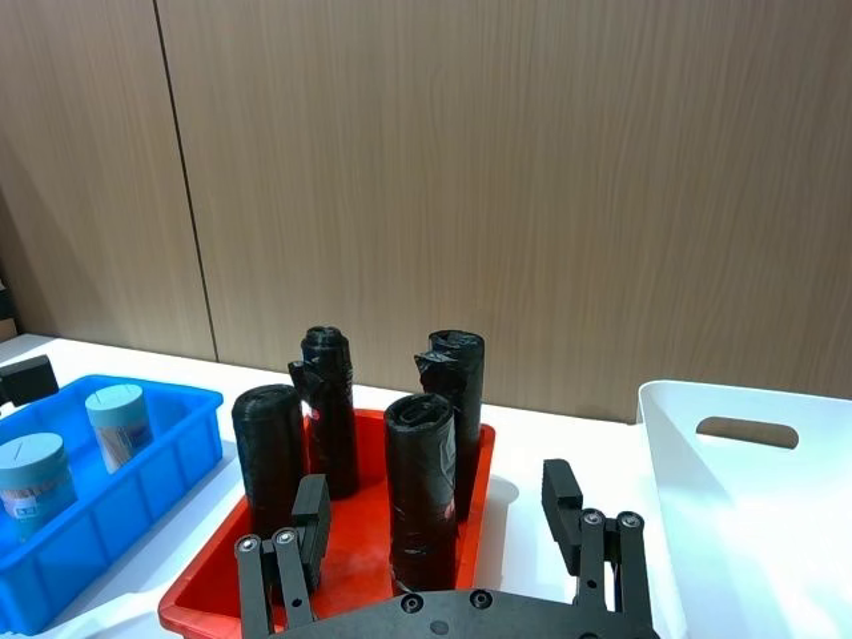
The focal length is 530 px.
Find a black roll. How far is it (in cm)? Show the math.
Position in the image: (418, 420)
Edge pixels: (389, 494), (453, 491)
Size in the image = √((453 − 389)² + (494 − 491)²) = 64 px
Actual size ≈ 4.1 cm
Depth = focal length × actual size ÷ size in the image = 530 × 4.1 ÷ 64 = 34.0 cm
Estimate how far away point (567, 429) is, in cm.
60.1
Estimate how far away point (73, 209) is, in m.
0.741
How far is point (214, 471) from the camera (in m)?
0.528
